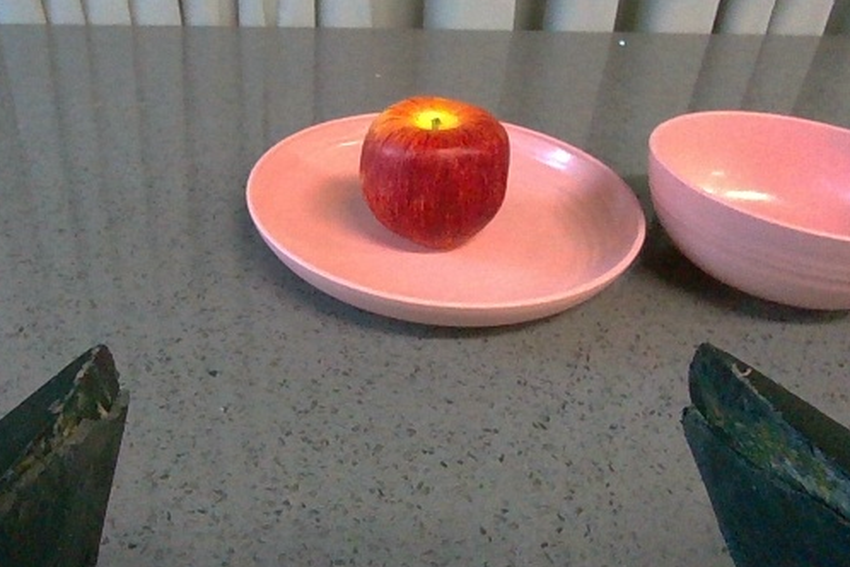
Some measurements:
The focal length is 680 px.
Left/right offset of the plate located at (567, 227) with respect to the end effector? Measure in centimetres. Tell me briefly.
It's 11.4 cm right.
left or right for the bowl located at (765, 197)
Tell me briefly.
Right, I think.
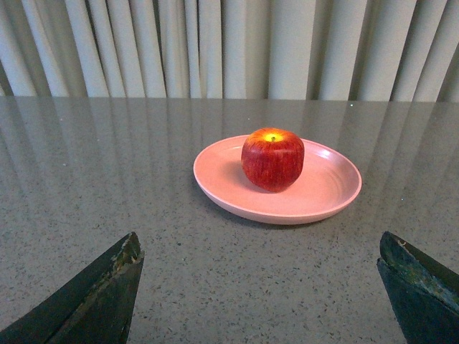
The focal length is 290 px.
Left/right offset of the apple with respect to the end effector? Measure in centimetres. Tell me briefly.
It's 3.8 cm right.
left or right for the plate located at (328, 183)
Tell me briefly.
Right, I think.
